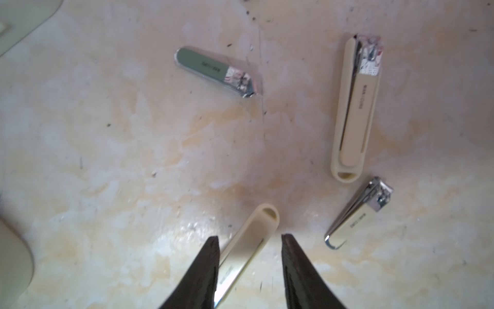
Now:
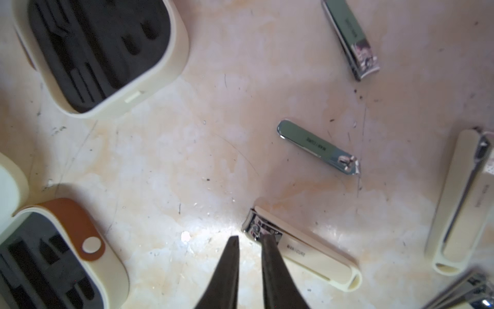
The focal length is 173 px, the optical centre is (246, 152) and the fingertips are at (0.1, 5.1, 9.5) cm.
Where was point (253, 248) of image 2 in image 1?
[169, 191]
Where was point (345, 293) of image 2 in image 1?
[269, 226]
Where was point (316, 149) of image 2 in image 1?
[212, 73]
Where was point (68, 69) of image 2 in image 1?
out of view
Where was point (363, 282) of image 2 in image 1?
[279, 211]
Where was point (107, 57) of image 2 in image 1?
out of view
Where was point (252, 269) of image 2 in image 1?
[168, 216]
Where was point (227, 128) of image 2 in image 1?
[122, 65]
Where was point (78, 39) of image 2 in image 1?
out of view
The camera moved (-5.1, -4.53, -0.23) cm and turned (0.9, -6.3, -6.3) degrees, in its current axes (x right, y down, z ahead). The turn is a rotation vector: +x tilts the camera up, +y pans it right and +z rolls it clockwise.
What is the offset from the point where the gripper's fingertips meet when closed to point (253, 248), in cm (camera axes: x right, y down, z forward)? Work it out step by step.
Match in image 1: (169, 191)
Lens distortion: small
Corrected for the turn = (169, 191) rotated by (-0.9, 6.3, 6.3) degrees = (187, 185)
Parallax in x = 187 − 253 = -66 px
Pixels from centre = 187 − 246 = -59 px
Depth = (focal length × move right − pixels from centre × move ahead) ÷ parallax = (173 × (-5.1) − (-59) × (-0.23)) ÷ (-66) = (-882.3 − 13.57) ÷ (-66) = -895.87 ÷ (-66) = 13.6 cm
Right of the camera ≈ 0.5 cm
Down from the camera ≈ 7.0 cm
Offset = (right, down, depth) − fingertips = (0.5, 7.0, 13.6) − (0.1, 5.1, 9.5) = (0.4, 1.9, 4.1) cm
Between the fingers? no
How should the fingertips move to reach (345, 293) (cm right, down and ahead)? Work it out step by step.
Match in image 1: (269, 226)
Lens distortion: small
Corrected for the turn = (269, 226) rotated by (-0.9, 6.3, 6.3) degrees = (280, 234)
Parallax in x = 280 − 345 = -65 px
Pixels from centre = 280 − 246 = 34 px
Depth = (focal length × move right − pixels from centre × move ahead) ÷ parallax = (173 × (-5.1) − 34 × (-0.23)) ÷ (-65) = (-882.3 − (-7.82)) ÷ (-65) = -874.48 ÷ (-65) = 13.5 cm
Right of the camera ≈ 7.7 cm
Down from the camera ≈ 10.3 cm
Offset = (right, down, depth) − fingertips = (7.7, 10.3, 13.5) − (0.1, 5.1, 9.5) = (7.6, 5.2, 4.0) cm
Between the fingers? no
